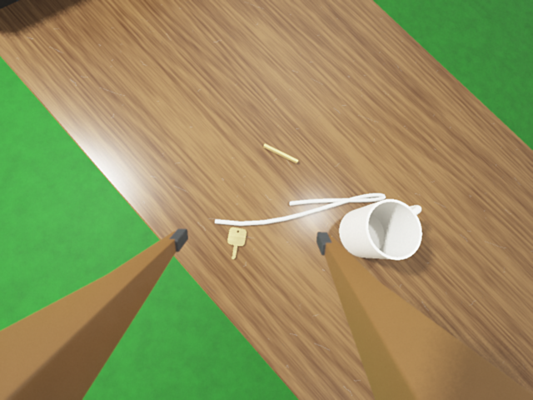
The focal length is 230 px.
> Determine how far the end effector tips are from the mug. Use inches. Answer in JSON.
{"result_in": 13.5}
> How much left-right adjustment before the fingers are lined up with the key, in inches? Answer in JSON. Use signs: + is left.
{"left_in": 1.7}
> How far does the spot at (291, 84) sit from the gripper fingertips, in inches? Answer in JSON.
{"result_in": 15.8}
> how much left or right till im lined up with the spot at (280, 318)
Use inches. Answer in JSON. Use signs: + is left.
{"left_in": -1.1}
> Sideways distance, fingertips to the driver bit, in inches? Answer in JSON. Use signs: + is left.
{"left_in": -1.2}
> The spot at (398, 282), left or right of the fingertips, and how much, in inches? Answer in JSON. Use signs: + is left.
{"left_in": -9.2}
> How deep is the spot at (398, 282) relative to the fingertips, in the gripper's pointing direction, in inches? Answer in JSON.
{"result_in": 8.1}
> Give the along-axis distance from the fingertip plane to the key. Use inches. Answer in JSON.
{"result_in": 8.1}
